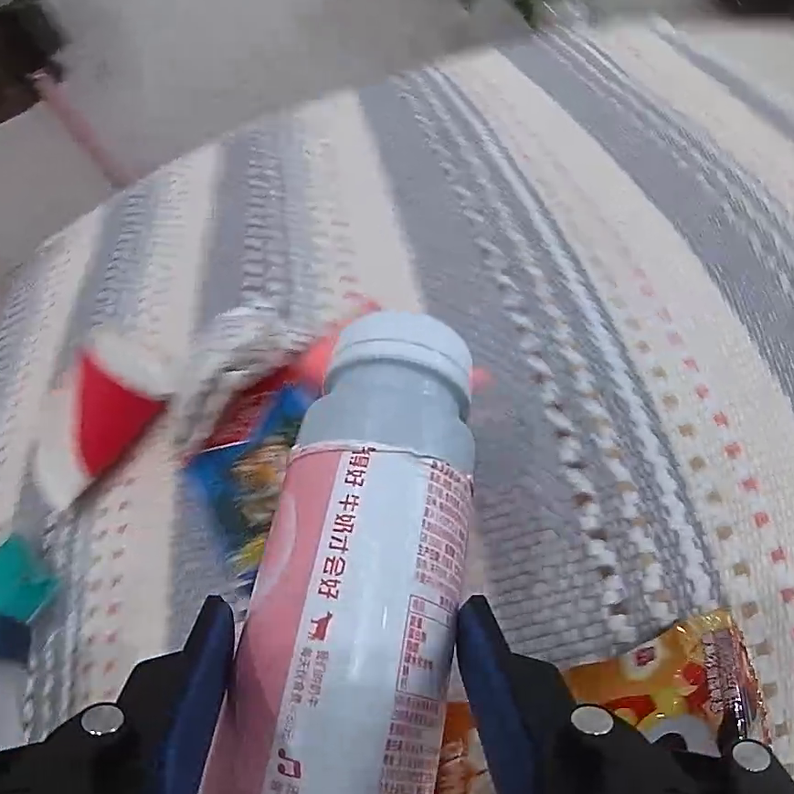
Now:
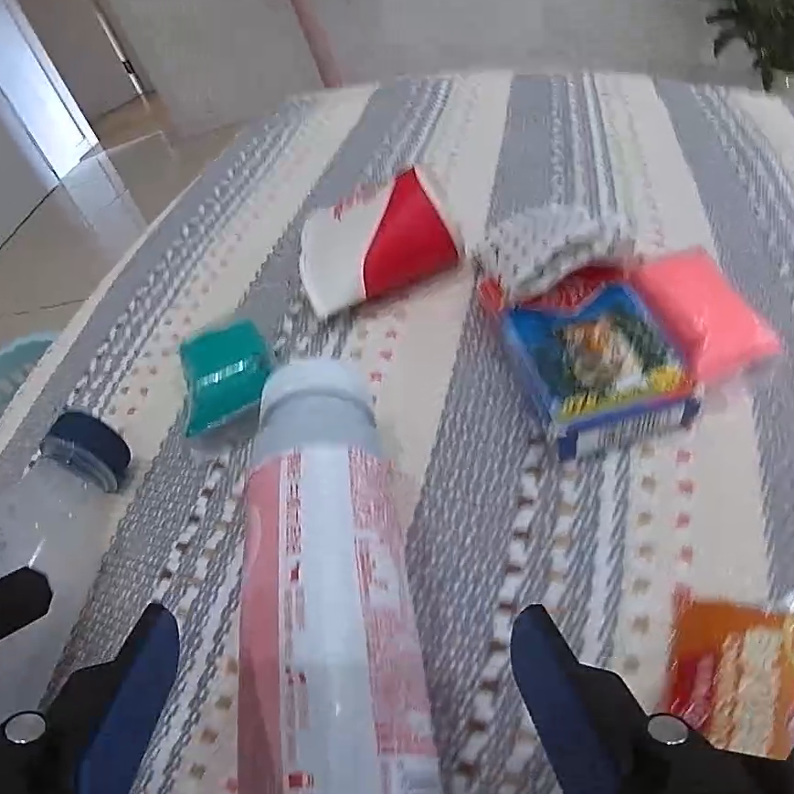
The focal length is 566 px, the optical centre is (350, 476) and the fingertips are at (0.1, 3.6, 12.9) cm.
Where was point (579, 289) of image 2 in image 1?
[249, 408]
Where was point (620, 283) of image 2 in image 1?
[288, 383]
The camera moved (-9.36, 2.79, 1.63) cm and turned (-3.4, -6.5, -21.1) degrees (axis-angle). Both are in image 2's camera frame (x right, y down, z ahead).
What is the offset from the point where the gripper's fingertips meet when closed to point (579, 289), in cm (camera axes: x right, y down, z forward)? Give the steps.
In image 1: (249, 408)
Lens distortion: too large to triangulate
Depth by eye ~ 20.9 cm
Right of the camera ~ 9.4 cm
Down from the camera ~ -7.7 cm
From the fingertips = (right, down, depth) - fingertips = (9.4, -7.7, 20.9) - (0.1, 3.6, 12.9) = (9.3, -11.3, 8.0) cm
Between the fingers? no
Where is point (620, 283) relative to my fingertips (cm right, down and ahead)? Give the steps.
In image 1: (288, 383)
Lens distortion: too large to triangulate
Depth by eye ~ 20.5 cm
Right of the camera ~ 11.2 cm
Down from the camera ~ -8.0 cm
From the fingertips = (right, down, depth) - fingertips = (11.2, -8.0, 20.5) - (0.1, 3.6, 12.9) = (11.1, -11.6, 7.6) cm
Between the fingers? no
